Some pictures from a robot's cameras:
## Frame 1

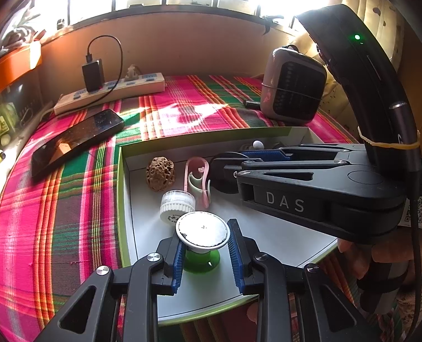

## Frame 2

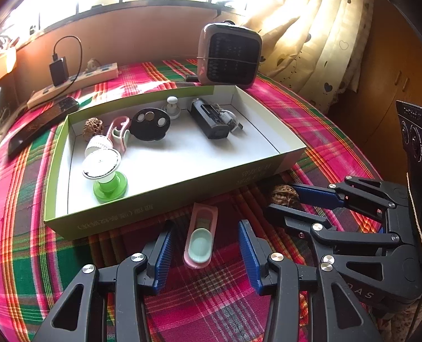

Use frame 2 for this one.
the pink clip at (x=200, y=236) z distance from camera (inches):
4.1
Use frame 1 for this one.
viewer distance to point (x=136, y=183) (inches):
6.2
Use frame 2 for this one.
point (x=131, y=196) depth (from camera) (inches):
3.7
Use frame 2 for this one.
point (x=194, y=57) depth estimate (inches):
19.2
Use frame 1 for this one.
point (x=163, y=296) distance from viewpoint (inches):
3.7
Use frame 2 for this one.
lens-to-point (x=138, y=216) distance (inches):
4.5
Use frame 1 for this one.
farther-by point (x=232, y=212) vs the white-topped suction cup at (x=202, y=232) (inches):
2.0
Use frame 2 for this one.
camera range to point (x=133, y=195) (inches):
3.7
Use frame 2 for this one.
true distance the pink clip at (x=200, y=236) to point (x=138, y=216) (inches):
1.9
